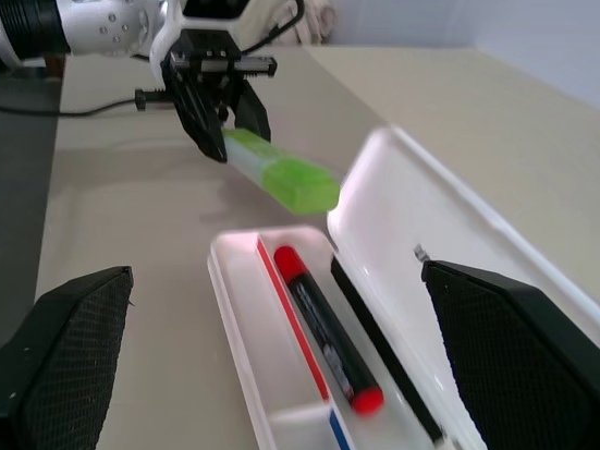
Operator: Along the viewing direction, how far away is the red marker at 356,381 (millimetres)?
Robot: Roughly 221 millimetres from the viewpoint.
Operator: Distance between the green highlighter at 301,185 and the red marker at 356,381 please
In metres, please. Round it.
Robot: It comes to 0.11 metres.
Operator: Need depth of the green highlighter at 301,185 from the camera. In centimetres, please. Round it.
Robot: Close to 23 centimetres.
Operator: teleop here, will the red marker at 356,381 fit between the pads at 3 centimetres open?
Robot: Yep
